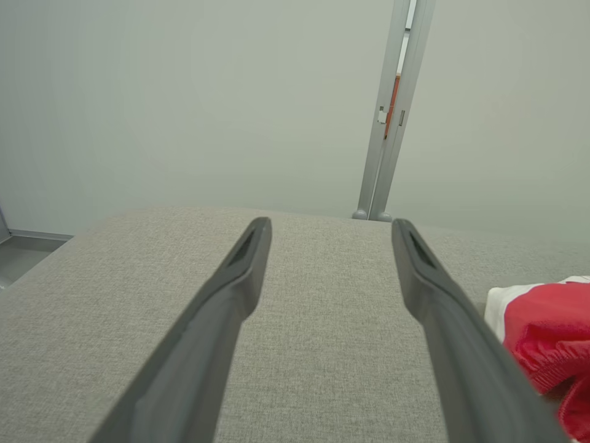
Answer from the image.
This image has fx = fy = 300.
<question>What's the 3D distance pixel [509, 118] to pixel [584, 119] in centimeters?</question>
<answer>18.1 cm</answer>
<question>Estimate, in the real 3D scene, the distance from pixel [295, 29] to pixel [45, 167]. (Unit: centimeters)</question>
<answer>71.3 cm</answer>
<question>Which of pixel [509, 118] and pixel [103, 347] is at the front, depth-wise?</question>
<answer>pixel [103, 347]</answer>
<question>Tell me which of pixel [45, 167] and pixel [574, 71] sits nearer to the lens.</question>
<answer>pixel [574, 71]</answer>
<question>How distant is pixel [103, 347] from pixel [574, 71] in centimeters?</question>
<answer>93.3 cm</answer>
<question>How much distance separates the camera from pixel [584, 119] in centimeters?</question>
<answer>61.5 cm</answer>
